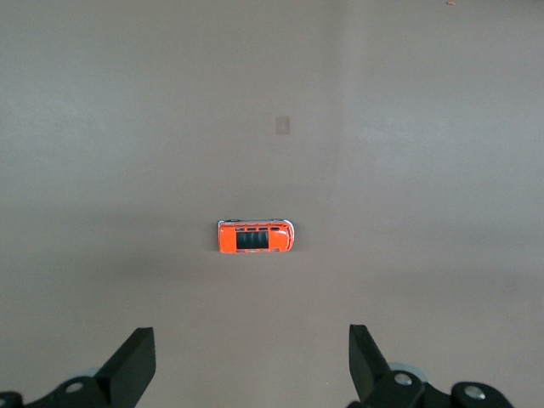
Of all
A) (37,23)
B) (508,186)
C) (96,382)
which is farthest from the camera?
(508,186)

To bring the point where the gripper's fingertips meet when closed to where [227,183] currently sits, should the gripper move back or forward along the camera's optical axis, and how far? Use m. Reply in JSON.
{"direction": "forward", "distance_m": 0.393}

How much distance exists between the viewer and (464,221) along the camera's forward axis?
58.4cm

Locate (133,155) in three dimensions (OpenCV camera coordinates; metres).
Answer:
(-0.235, -0.086, 0.544)

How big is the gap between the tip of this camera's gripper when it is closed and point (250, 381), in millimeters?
510

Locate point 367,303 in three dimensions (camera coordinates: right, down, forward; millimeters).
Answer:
(168, 172, 594)

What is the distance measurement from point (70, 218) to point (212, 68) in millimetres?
345

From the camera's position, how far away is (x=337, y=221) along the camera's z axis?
0.574m

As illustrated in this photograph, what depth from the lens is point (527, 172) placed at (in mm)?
578

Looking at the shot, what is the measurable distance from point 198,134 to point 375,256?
0.371m

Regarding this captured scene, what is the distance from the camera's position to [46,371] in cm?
58.1

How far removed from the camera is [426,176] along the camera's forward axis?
0.571 meters

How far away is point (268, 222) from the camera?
56.1 cm

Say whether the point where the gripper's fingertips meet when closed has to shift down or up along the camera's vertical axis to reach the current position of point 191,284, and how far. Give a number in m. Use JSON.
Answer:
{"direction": "down", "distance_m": 0.072}

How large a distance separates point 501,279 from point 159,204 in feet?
2.066

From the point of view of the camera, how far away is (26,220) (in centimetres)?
54.8

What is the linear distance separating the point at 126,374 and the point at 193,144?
0.464 m

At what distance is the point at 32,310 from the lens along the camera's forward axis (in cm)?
56.7

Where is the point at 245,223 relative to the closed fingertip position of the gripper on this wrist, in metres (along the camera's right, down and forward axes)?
(-0.037, -0.036, 0.367)

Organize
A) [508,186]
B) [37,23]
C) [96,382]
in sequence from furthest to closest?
[508,186]
[37,23]
[96,382]

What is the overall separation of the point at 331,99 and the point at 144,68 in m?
0.309

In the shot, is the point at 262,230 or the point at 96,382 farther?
the point at 262,230

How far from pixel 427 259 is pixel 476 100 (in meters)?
0.287

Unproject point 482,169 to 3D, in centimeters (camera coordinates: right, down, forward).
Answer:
(36.5, -6.7, 57.4)

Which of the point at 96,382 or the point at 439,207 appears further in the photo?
the point at 439,207

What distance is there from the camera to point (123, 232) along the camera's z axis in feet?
1.832
